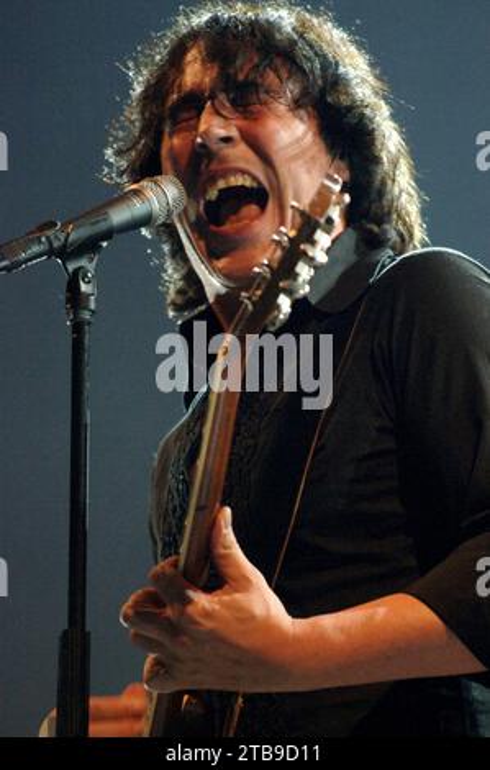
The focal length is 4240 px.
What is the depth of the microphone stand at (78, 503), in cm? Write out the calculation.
Endpoints: (81, 249), (69, 736)
Physical span ~ 30.1 cm
Span in pixels = sqrt((81 - 69)**2 + (736 - 249)**2) = 487 px
Depth = focal length * physical span / span in pixels = 4240 * 30.1 / 487 = 262.1 cm
